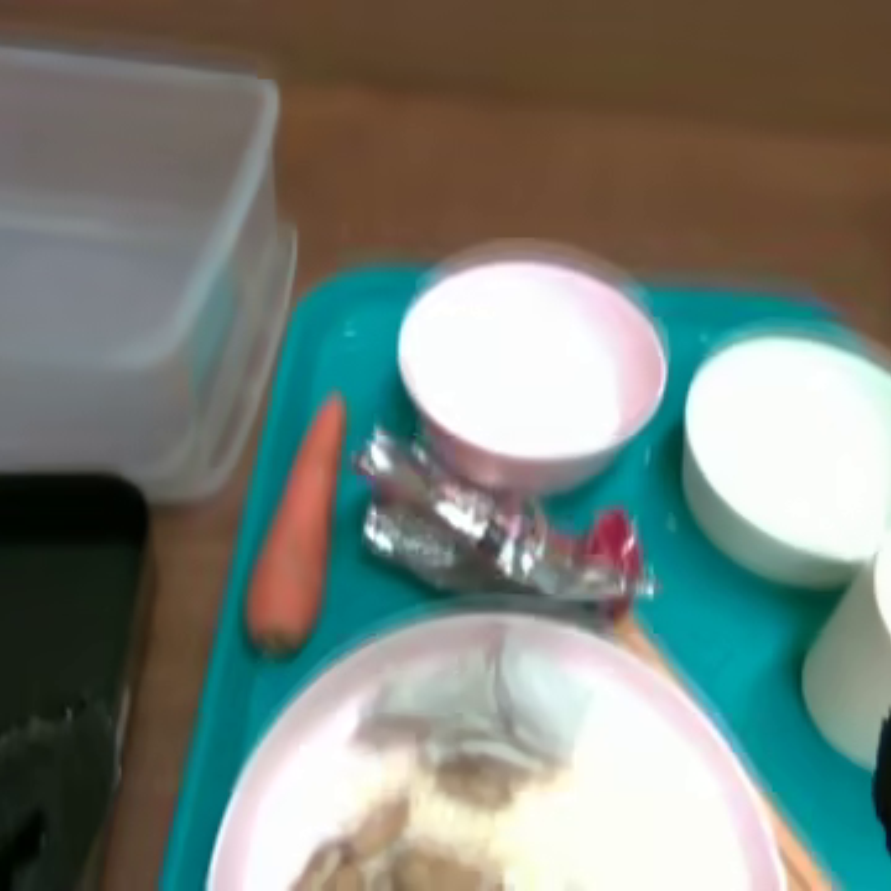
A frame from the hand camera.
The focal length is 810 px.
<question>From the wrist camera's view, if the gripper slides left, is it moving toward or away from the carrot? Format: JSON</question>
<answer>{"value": "toward"}</answer>
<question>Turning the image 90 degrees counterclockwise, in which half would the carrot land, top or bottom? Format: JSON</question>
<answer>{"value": "bottom"}</answer>
